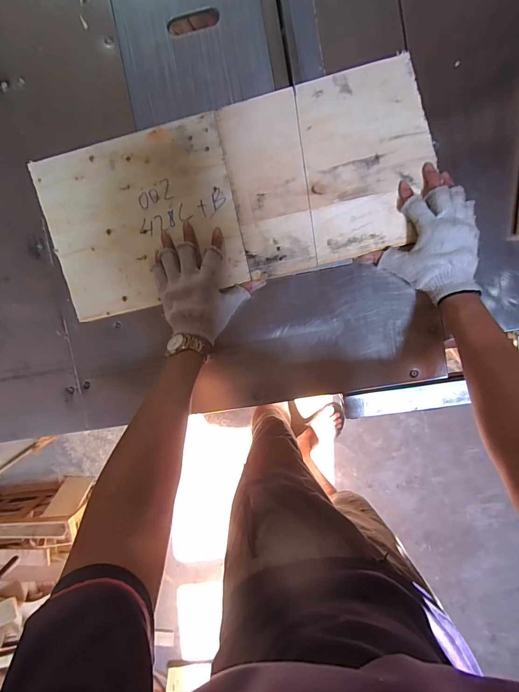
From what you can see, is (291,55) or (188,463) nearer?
(291,55)

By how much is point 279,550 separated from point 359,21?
0.766m

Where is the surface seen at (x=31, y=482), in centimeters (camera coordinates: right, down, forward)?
(-88.2, 52.7, 136.4)

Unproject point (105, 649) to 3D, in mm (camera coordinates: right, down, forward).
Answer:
(-100, 196, 228)

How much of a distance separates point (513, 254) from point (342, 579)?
51.1cm

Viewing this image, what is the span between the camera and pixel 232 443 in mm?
1468

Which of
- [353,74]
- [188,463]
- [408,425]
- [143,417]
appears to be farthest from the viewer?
[188,463]

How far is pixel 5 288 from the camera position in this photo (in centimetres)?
57.5

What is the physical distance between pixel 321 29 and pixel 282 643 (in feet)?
2.538

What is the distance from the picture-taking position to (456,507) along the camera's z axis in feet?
3.970

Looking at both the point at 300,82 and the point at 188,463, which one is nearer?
the point at 300,82

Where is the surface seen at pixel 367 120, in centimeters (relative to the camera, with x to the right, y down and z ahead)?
(15.0, -31.4, 49.1)

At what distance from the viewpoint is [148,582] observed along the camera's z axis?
0.299 m

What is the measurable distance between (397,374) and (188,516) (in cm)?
118.5

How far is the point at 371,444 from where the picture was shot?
125.1cm

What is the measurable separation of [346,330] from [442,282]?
145 mm

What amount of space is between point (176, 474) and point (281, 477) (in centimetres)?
26.3

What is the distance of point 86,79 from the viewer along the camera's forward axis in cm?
52.2

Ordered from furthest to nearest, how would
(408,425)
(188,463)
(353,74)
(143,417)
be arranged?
(188,463) > (408,425) > (353,74) > (143,417)

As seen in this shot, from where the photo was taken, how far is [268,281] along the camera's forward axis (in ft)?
1.784

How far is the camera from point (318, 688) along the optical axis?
244 millimetres

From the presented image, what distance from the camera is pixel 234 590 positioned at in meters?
0.496
